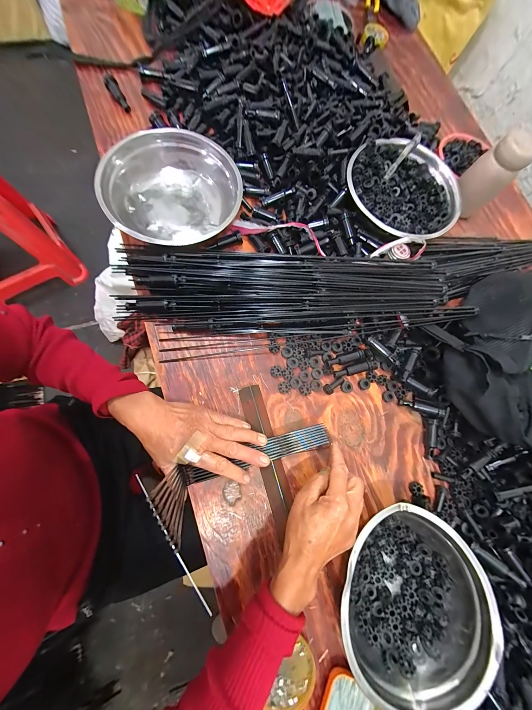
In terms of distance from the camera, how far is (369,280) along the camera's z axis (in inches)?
17.60

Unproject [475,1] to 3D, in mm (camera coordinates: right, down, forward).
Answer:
(1020, -1717, 1234)

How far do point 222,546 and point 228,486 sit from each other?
0.252 feet

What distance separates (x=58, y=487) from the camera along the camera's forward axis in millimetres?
332

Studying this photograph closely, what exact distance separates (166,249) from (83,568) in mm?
507

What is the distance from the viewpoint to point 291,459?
0.393m

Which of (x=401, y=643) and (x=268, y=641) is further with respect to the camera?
(x=401, y=643)

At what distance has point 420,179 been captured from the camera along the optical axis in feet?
1.780

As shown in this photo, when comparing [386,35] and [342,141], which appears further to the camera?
[386,35]

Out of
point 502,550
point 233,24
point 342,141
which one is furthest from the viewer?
point 233,24

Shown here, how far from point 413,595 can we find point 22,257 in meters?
1.914

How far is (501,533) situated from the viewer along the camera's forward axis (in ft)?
1.185

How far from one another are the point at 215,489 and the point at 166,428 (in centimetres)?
11.7

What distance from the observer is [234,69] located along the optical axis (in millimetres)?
524

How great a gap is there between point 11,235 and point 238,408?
112.6 cm

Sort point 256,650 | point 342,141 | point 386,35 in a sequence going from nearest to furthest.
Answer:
point 256,650 → point 342,141 → point 386,35

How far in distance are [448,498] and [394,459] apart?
104 millimetres

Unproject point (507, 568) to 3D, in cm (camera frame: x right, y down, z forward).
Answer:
(33.6, 29.6, 35.3)

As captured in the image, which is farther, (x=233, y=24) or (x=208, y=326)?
(x=233, y=24)

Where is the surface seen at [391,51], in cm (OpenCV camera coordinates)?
(35.5, -85.7, 71.7)

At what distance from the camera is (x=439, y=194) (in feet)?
1.686

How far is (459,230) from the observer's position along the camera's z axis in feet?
1.891

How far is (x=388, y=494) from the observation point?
39.9 centimetres
